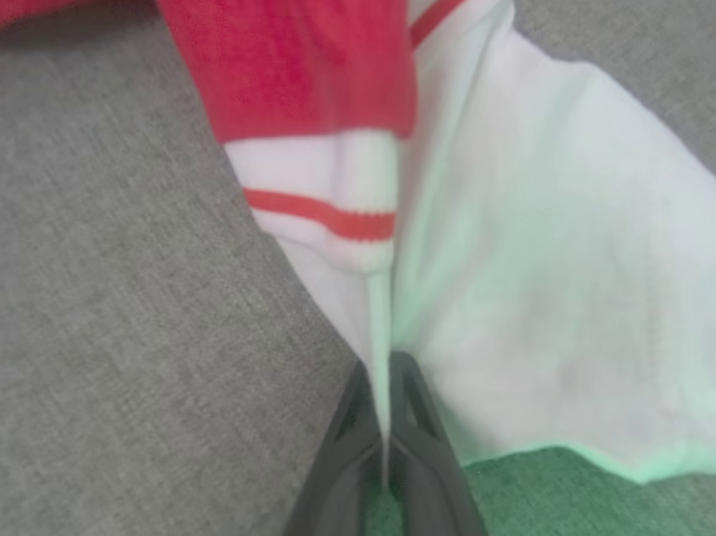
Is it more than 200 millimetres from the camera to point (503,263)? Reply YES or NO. NO
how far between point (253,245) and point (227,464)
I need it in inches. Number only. 1.6
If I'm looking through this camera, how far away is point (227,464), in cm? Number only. 8.2
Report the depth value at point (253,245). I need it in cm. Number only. 9.2
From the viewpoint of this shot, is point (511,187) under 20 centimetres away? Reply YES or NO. YES
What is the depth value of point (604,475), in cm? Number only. 8.3
